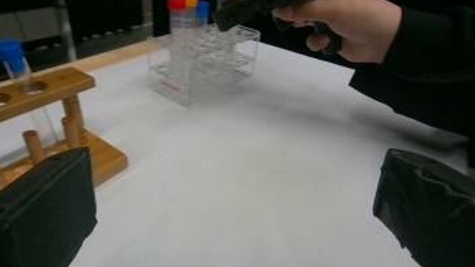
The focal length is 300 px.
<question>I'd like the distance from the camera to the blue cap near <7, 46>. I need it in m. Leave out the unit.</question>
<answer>0.211</answer>
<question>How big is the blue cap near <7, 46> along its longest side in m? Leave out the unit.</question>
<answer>0.022</answer>
